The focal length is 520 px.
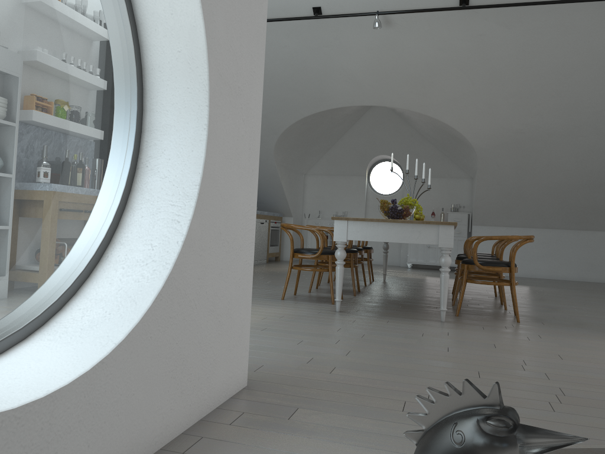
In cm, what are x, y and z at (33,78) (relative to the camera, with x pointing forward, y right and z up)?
(3273, -1682, 827)

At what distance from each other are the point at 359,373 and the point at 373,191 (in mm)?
8981

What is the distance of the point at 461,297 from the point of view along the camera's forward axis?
4.52 m

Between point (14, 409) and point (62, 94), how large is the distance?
120ft

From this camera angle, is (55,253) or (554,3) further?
(55,253)

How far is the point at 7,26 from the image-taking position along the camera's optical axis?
31.6 metres

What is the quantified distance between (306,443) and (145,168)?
1.07m

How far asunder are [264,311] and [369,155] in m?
7.03

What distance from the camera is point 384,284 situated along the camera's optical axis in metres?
7.02

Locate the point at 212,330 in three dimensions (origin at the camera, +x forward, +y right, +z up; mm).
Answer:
(1902, -327, -432)

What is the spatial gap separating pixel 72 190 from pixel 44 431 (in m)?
35.6

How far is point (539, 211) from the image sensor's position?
9238 millimetres

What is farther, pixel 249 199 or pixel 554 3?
pixel 554 3

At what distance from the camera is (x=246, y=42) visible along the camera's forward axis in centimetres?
210

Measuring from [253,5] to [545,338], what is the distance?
119 inches

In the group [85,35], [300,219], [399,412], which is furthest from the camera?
[85,35]

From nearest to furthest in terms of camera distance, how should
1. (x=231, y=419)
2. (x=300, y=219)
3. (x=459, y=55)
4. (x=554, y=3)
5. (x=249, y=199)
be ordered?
(x=231, y=419) → (x=249, y=199) → (x=554, y=3) → (x=459, y=55) → (x=300, y=219)

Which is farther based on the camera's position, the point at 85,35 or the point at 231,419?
the point at 85,35

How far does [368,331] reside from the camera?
3.60 meters

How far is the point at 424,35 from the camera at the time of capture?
23.1 feet

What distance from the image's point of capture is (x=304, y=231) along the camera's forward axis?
11.5 meters

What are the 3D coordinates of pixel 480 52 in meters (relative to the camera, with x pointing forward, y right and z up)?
(7.06, 2.39, 2.13)

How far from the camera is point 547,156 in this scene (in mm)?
8226
